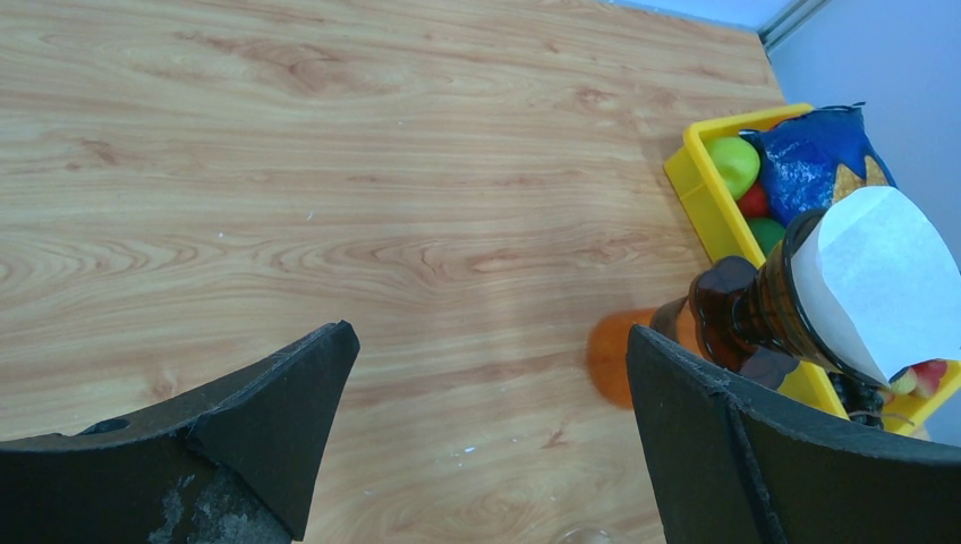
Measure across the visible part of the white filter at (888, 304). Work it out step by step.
Physical span ≈ 8.6 cm
Endpoints: (835, 204), (919, 361)
Span in pixels = √((919 − 835)² + (361 − 204)²) = 178 px
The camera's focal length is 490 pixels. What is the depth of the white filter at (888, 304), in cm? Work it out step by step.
Distance = focal length × physical span / span in pixels = 490 × 8.6 / 178 = 23.7 cm
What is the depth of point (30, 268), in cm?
30.5
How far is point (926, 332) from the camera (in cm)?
24.3
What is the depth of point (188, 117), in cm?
37.4
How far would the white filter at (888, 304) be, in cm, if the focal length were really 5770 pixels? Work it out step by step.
Distance = focal length × physical span / span in pixels = 5770 × 8.6 / 178 = 278.8 cm
